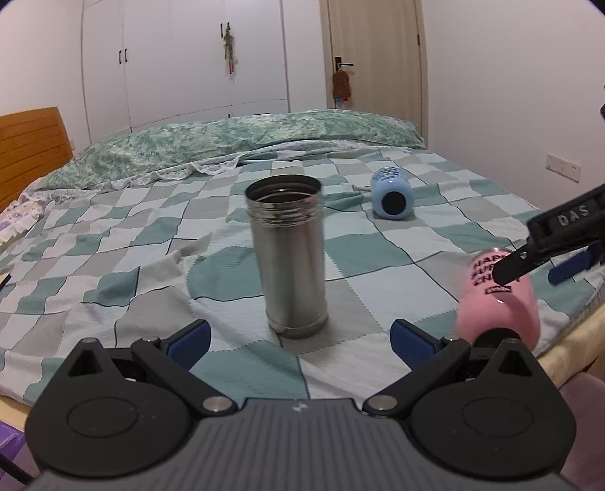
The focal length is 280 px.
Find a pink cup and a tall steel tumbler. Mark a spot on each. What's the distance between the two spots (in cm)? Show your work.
Pink cup: at (488, 306), depth ≈ 18.3 cm
Tall steel tumbler: at (284, 205), depth ≈ 20.0 cm
Offset in the image plane ≈ 17.5 cm
Depth offset = 20.0 - 18.3 = 1.7 cm
Total distance = √(offset in the image plane² + depth offset²) = √(17.5² + 1.7²) = 17.6 cm
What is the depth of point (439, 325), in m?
0.259
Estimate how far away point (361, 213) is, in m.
0.525
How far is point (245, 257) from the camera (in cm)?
40.2
